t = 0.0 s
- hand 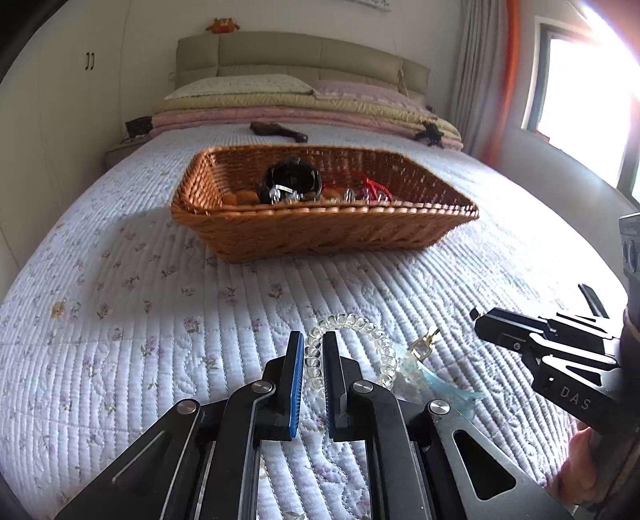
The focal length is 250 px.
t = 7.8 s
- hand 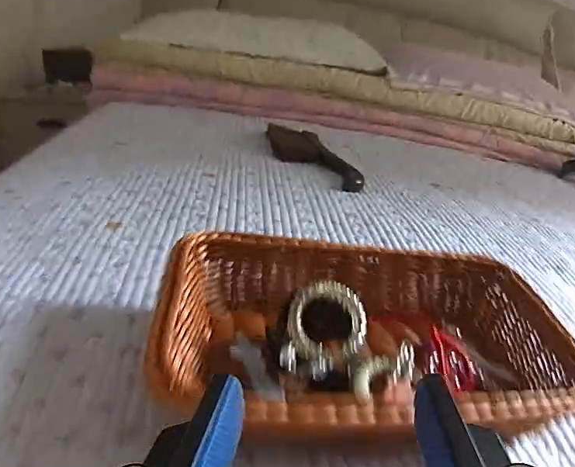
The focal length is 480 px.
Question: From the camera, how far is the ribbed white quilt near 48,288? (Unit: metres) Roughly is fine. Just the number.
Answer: 0.38

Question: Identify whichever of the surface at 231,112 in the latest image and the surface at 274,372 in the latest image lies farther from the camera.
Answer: surface at 231,112 in the latest image

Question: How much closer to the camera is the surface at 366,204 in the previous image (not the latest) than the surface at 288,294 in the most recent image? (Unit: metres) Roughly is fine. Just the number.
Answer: 0.22

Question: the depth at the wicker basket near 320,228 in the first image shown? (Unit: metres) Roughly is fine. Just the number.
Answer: 0.18

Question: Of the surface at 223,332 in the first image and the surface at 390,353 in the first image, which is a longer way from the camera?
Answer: surface at 223,332 in the first image

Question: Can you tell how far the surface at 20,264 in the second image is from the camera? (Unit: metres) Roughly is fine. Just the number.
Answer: 0.40

